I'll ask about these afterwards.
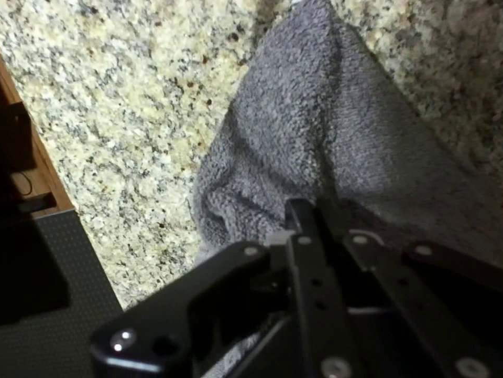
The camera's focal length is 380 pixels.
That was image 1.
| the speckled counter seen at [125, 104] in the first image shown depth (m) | 0.318 |
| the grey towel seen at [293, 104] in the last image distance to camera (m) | 0.170 |
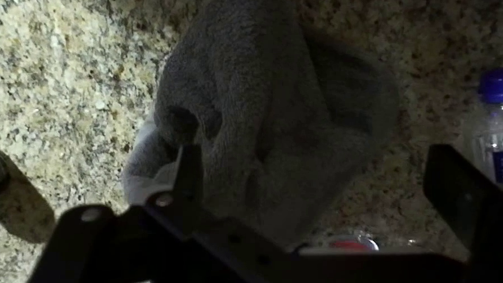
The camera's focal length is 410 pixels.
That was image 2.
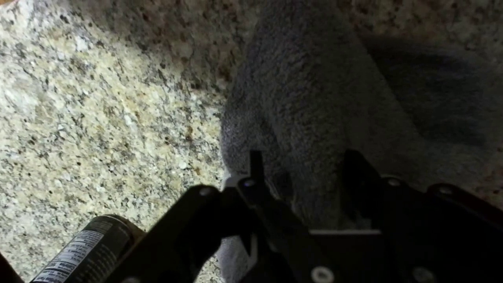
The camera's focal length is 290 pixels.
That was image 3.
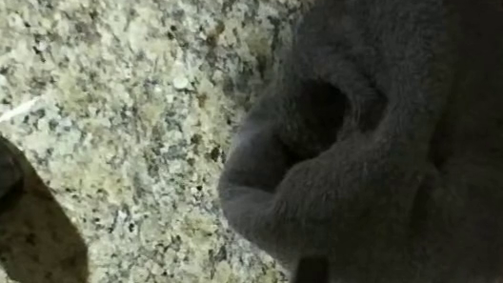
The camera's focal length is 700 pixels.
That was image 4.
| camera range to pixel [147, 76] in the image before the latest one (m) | 0.280 |
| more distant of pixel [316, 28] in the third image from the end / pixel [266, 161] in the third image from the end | pixel [316, 28] in the third image from the end |
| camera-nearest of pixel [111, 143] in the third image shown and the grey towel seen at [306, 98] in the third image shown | grey towel seen at [306, 98] in the third image shown |
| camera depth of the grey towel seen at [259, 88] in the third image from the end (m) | 0.294 |
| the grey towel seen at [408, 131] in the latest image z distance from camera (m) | 0.333 |
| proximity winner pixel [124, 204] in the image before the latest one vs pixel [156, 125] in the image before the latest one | pixel [156, 125] in the image before the latest one |
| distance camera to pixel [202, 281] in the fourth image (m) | 0.535 |
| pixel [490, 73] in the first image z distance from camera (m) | 0.275 |
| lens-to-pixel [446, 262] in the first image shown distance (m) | 0.117 |
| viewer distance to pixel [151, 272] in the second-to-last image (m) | 0.079 |
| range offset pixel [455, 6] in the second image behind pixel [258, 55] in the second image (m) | 0.067 |
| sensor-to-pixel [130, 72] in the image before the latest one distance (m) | 0.281 |
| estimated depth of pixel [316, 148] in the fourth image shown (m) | 0.410 |
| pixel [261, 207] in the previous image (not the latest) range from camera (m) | 0.102 |
